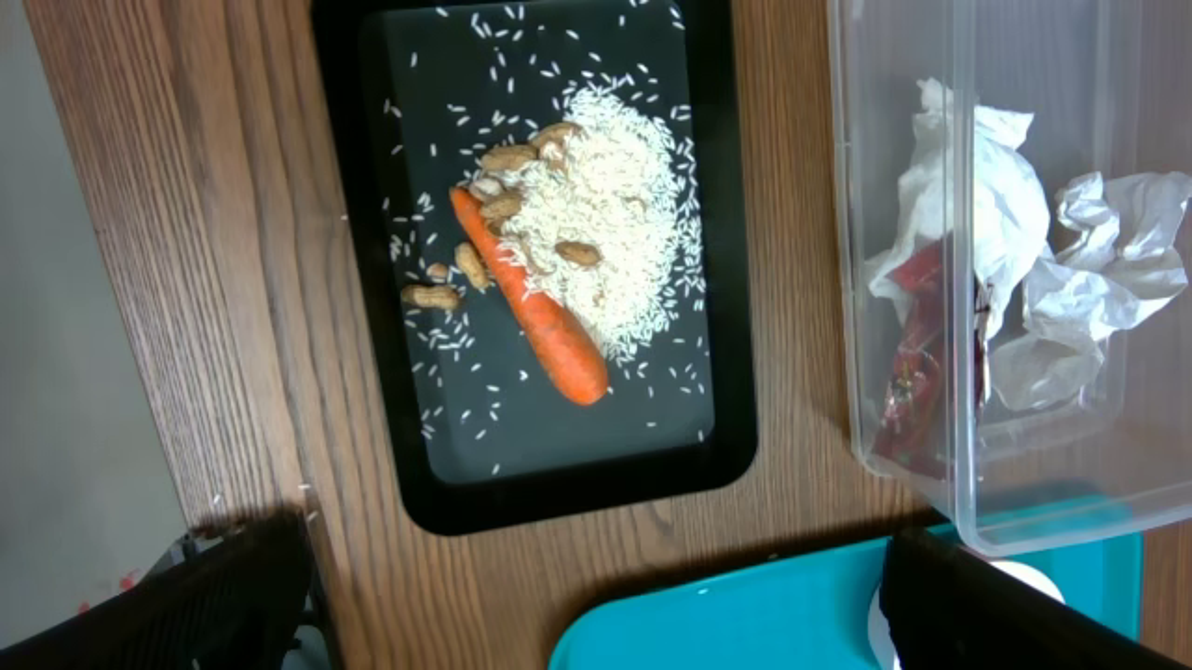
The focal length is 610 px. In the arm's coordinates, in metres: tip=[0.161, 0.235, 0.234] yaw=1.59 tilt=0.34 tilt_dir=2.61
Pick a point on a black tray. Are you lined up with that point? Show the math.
Black tray: at (663, 440)
Going straight down, the gripper lands at: (517, 327)
Gap right in the picture ≈ 0.084 m
Gap up in the picture ≈ -0.069 m
Picture right, in the arm's axes = (cos(yaw), sin(yaw)) = (cos(1.59), sin(1.59)) = (-0.019, 1.000)
Picture up, in the arm's axes = (-sin(yaw), cos(yaw)) = (-1.000, -0.019)
Move = gap right × picture right + gap up × picture up = 0.084 × (-0.019, 1.000) + (-0.069) × (-1.000, -0.019) = (0.067, 0.085) m
Target = tip + move = (0.161, 0.235) + (0.067, 0.085) = (0.228, 0.320) m
Distance to move = √(0.067² + 0.085²) = 0.108 m
Lined up (within 0.02 m)? 0.108 ≥ 0.02, so no
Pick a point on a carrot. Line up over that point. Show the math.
Carrot: at (568, 356)
Going straight down, the gripper lands at: (517, 327)
Gap right in the picture ≈ 0.026 m
Gap up in the picture ≈ -0.012 m
Picture right, in the arm's axes = (cos(yaw), sin(yaw)) = (cos(1.59), sin(1.59)) = (-0.019, 1.000)
Picture up, in the arm's axes = (-sin(yaw), cos(yaw)) = (-1.000, -0.019)
Move = gap right × picture right + gap up × picture up = 0.026 × (-0.019, 1.000) + (-0.012) × (-1.000, -0.019) = (0.012, 0.026) m
Target = tip + move = (0.161, 0.235) + (0.012, 0.026) = (0.173, 0.261) m
Distance to move = √(0.012² + 0.026²) = 0.029 m
Lined up before moving (within 0.02 m)? 0.029 ≥ 0.02, so no
